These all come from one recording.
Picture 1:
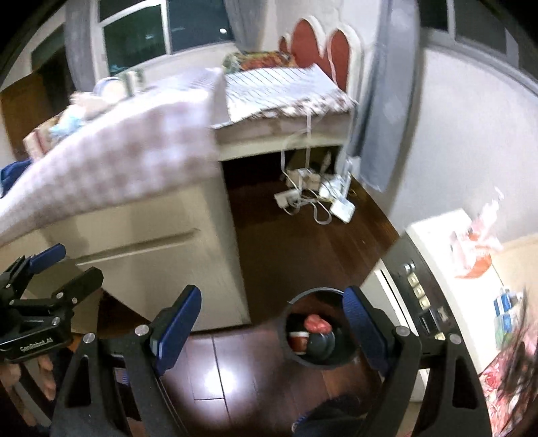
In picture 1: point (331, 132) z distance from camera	100.4cm
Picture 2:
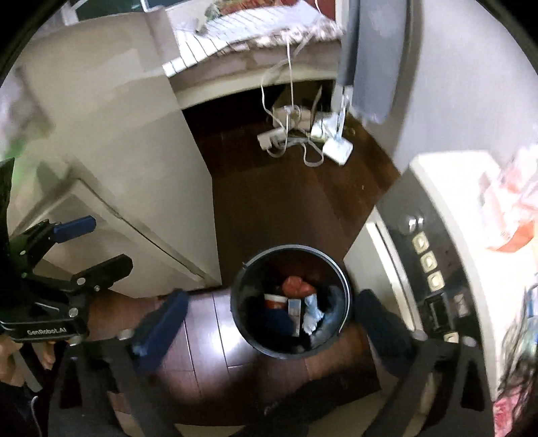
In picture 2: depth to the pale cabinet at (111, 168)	21.4cm
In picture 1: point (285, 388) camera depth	57.0cm
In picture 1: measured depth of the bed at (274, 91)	104.5cm
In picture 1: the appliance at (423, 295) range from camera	37.9cm
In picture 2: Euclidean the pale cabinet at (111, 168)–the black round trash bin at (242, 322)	35.5cm
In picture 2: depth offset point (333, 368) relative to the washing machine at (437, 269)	27.4cm
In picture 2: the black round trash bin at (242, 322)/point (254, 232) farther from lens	point (254, 232)
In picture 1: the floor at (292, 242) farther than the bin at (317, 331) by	31.0cm
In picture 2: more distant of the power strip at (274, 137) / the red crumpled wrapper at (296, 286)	the power strip
